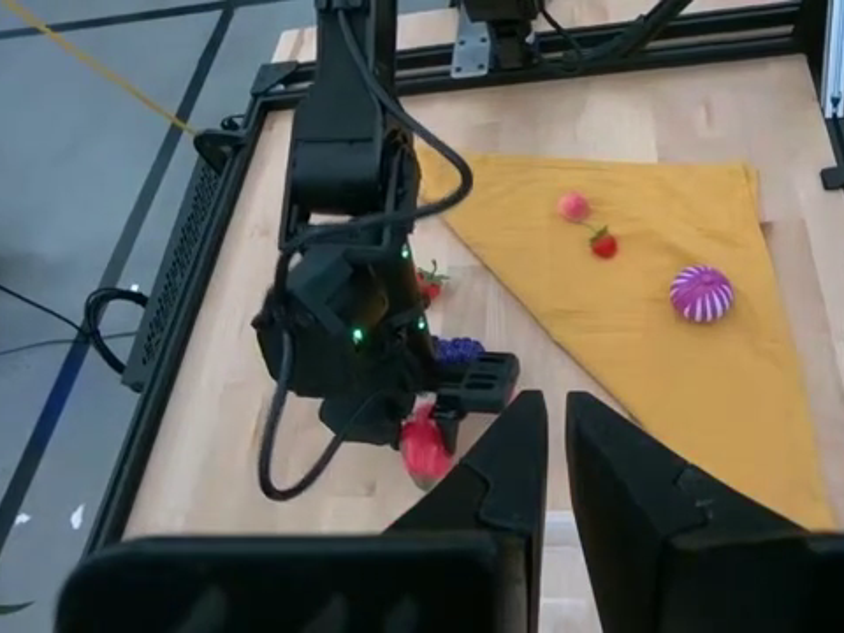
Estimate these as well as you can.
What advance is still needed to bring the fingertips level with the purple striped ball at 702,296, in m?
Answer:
That'd be 0.399 m.
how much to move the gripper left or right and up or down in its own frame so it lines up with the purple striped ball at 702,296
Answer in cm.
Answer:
The sideways and vertical offset from the gripper's axis to the purple striped ball at 702,296 is 16.8 cm right and 10.0 cm down.
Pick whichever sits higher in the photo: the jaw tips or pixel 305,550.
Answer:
In the photo, the jaw tips appear higher than pixel 305,550.
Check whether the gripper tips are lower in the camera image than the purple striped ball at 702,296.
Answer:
Yes.
